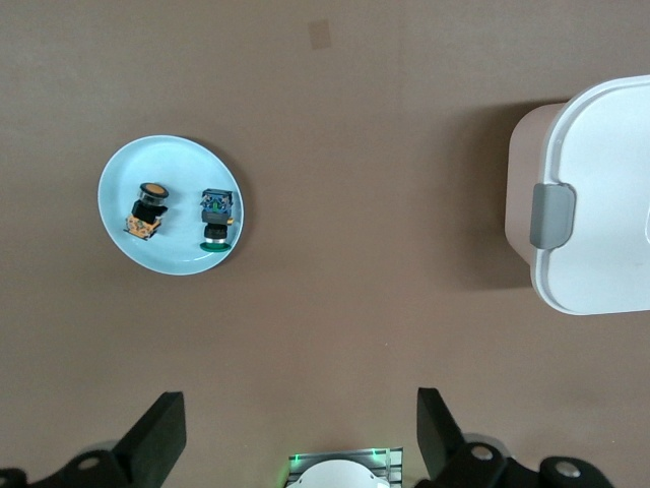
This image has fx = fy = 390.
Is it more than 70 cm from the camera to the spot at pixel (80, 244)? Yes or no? No
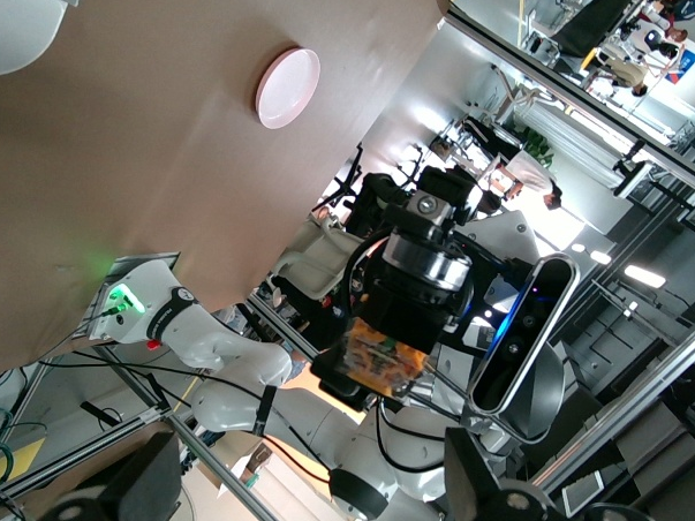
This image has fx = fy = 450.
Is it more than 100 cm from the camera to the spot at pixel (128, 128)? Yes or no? No
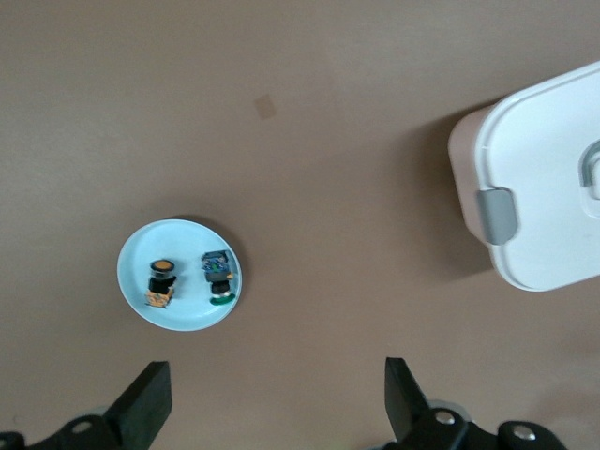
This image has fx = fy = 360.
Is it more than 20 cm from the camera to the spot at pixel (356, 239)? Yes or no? Yes
